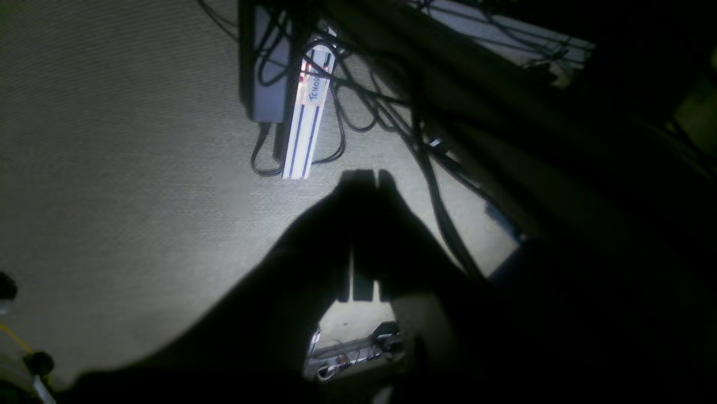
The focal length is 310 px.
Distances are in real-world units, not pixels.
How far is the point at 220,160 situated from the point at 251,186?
0.084 m

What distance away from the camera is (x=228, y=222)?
2.280ft

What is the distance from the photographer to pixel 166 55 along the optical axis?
0.464 meters

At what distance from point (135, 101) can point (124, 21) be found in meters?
0.117

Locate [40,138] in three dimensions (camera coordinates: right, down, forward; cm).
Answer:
(-52.4, -10.7, 48.1)

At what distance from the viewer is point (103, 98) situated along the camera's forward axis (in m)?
0.474

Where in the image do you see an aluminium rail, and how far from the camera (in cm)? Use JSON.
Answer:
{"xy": [305, 118], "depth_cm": 56.3}

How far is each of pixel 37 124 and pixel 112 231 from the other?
9.35 inches

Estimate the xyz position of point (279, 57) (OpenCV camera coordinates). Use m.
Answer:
(-0.127, -0.219, 0.451)

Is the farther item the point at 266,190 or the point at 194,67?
the point at 266,190

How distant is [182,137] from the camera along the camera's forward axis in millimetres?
547

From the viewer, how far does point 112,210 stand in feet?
1.947

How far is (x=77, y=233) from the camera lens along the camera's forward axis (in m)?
0.604

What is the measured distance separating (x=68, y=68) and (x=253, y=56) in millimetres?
273

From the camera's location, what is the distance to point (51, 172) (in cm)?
51.7

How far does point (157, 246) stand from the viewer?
0.681 metres
